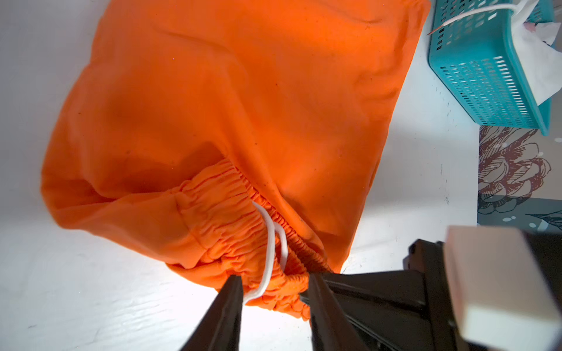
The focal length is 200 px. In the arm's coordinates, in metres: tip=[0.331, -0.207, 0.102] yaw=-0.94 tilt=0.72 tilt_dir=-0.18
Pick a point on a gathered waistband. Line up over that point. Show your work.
Gathered waistband: pixel (230, 212)
Going straight down, the gripper lands at: (244, 253)
Offset right in the picture ≈ -0.007 m
Offset up in the picture ≈ 0.026 m
Picture right, in the arm's axes = (cos(yaw), sin(yaw)) = (cos(-0.94), sin(-0.94)) = (0.590, -0.808)
Picture up, in the arm's axes = (-sin(yaw), cos(yaw)) = (0.808, 0.590)
Move = offset right × picture right + offset up × picture up = -0.007 × (0.590, -0.808) + 0.026 × (0.808, 0.590) = (0.017, 0.021) m
Target = tip + move = (0.331, -0.207) + (0.017, 0.021) = (0.348, -0.186) m
Distance to move = √(0.017² + 0.021²) = 0.027 m
Lined up before moving (within 0.02 m)? 0.027 ≥ 0.02, so no
